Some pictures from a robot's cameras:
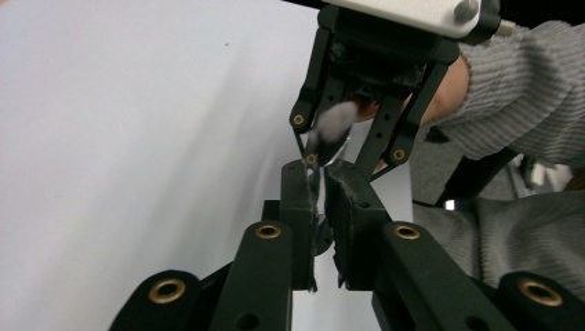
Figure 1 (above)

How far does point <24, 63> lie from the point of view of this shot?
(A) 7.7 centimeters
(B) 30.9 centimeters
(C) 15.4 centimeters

B

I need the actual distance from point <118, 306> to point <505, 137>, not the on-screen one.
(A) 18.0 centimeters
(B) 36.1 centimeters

B

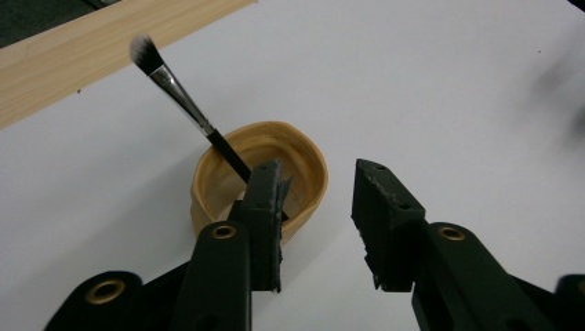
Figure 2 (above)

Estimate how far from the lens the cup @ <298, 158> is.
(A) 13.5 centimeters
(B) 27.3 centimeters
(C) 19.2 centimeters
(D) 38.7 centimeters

C

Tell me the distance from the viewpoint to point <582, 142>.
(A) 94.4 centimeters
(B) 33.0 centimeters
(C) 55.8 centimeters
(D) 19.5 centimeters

B

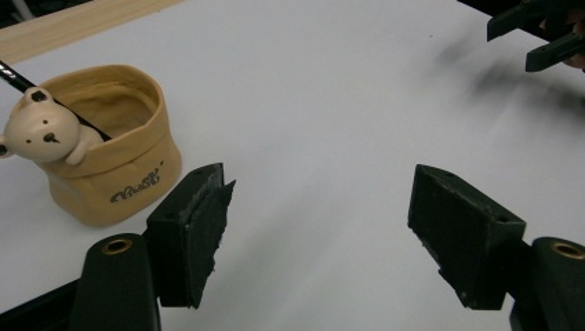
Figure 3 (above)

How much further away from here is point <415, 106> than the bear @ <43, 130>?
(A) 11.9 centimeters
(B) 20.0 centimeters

B

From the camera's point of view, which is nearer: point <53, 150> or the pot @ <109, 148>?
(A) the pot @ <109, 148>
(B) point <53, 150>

B

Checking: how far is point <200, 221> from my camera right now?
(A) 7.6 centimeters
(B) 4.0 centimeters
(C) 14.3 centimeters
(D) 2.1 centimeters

A

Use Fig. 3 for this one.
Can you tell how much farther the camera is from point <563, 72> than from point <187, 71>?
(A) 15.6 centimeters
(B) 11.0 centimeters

B

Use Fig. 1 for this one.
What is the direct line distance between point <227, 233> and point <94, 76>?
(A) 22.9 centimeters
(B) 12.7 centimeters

A

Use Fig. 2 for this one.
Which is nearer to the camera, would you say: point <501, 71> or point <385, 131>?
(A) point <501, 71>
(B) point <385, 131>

B

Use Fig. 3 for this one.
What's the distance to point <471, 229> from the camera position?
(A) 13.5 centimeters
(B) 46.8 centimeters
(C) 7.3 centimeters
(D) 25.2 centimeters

C

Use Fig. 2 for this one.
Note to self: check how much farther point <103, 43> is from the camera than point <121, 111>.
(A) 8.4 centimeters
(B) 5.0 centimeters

B

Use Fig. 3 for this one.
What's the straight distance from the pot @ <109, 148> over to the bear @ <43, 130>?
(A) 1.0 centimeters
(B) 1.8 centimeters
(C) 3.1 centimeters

C

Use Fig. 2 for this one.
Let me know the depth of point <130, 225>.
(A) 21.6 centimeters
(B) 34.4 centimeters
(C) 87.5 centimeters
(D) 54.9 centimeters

A

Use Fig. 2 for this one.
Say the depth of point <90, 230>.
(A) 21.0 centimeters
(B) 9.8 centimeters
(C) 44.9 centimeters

A

